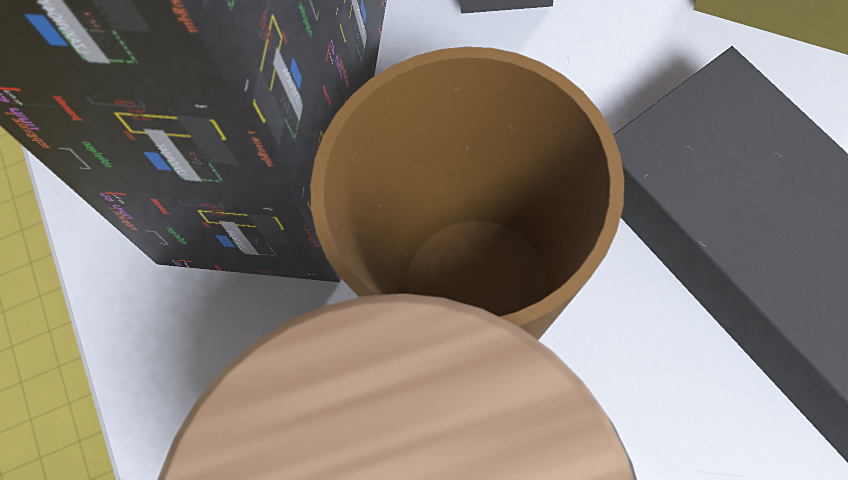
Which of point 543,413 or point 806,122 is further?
point 806,122

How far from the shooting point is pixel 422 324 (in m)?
0.15

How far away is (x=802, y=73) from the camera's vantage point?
11.74 inches

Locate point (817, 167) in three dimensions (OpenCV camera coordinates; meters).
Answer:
(0.110, -0.020, 0.253)

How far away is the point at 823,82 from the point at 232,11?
0.21 meters

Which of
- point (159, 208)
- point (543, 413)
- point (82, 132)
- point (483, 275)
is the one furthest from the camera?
point (483, 275)

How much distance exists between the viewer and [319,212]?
8.05 inches

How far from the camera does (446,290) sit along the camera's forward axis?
0.28 metres

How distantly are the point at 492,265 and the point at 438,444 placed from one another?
5.61 inches

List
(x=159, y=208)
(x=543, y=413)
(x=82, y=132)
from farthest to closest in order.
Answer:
(x=159, y=208) → (x=82, y=132) → (x=543, y=413)

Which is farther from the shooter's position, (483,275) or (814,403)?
(483,275)

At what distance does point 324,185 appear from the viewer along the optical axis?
8.16 inches

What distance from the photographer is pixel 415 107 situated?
22.8 centimetres

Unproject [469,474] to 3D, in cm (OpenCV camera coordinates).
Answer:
(0.7, 3.6, 13.9)

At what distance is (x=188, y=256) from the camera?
11.02 inches

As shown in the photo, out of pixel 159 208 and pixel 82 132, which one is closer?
pixel 82 132

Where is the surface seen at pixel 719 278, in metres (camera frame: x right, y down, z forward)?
(0.081, 0.011, 0.250)

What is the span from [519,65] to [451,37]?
0.11 metres

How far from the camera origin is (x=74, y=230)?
301 mm

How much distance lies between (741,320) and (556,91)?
0.303 feet

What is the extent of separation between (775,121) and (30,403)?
109.4cm

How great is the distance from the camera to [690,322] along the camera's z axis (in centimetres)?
27.3

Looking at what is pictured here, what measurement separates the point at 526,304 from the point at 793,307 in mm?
75
